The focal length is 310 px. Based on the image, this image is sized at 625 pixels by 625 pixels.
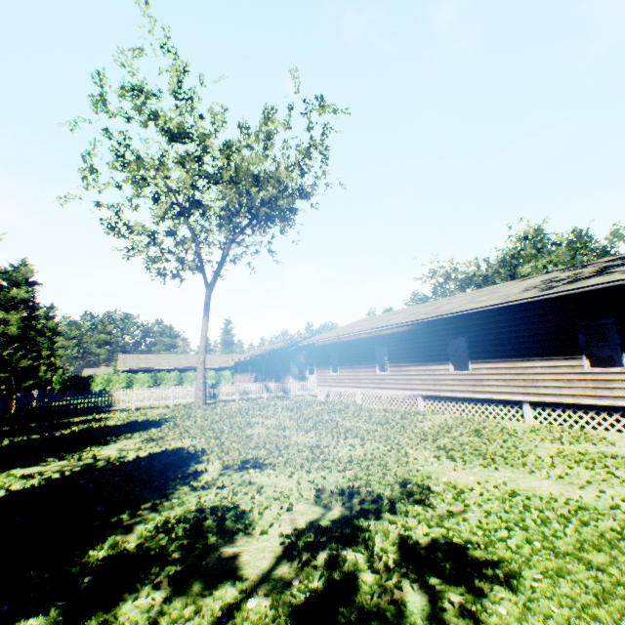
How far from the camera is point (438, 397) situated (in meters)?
14.9

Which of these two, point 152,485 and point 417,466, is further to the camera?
point 417,466

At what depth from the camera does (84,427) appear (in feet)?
45.7

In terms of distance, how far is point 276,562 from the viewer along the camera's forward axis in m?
3.71

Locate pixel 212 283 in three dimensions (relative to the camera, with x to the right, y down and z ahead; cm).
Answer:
(-774, -223, 2417)

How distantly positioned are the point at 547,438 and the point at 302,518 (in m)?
8.39

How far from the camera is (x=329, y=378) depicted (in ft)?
75.3

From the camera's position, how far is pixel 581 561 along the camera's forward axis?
351cm

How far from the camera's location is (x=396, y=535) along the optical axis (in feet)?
13.5

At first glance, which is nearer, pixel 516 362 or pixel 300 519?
pixel 300 519

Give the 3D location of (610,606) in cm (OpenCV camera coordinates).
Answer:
(270, 266, 283)

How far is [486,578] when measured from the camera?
337 cm

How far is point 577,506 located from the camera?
4805mm

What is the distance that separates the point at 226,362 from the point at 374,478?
2010 inches

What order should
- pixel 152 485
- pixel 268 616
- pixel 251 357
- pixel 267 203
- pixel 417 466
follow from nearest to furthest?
pixel 268 616 < pixel 152 485 < pixel 417 466 < pixel 267 203 < pixel 251 357

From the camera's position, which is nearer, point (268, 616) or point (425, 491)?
point (268, 616)

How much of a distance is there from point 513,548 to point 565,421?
1051 centimetres

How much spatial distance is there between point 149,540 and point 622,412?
1262 centimetres

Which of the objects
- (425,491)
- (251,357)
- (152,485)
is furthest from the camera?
(251,357)

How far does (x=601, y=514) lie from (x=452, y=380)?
10013 millimetres

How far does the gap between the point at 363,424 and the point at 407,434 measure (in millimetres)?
2627

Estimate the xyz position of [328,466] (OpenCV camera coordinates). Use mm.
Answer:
(367, 3505, 7121)

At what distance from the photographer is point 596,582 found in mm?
3125
